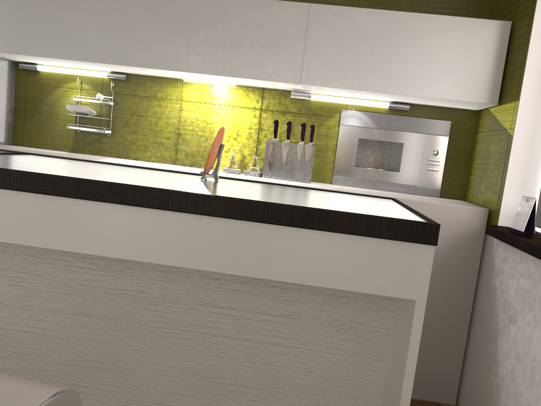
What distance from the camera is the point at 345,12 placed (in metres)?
2.52

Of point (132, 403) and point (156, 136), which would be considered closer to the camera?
point (132, 403)

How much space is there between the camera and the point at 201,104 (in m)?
2.98

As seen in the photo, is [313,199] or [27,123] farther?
[27,123]

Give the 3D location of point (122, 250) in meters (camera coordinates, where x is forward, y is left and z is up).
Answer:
(1.22, 0.38, -0.12)

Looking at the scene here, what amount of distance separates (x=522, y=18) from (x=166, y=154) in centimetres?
215

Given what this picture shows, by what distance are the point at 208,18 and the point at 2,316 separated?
6.01 feet

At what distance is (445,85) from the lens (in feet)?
8.22

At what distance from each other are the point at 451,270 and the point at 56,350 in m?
1.92

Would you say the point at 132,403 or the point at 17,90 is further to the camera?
the point at 17,90

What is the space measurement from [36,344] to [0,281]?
230 mm

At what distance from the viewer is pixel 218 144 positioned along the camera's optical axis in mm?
1623

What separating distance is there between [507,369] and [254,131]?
1.88 m

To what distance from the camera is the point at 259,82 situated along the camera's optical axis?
2705 millimetres

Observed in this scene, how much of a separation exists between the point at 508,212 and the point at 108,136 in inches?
94.6

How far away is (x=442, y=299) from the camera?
8.20 feet

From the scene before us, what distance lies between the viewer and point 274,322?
1.41m

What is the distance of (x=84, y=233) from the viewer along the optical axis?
1.22 meters

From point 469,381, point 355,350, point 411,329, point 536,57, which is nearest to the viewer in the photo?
point 411,329

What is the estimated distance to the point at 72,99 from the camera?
2.97 m

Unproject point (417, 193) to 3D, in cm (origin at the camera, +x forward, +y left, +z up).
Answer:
(289, -90, 6)

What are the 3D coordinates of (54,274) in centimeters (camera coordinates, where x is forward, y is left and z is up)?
(146, 68, -22)

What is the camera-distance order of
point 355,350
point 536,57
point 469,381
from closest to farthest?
point 355,350 < point 536,57 < point 469,381
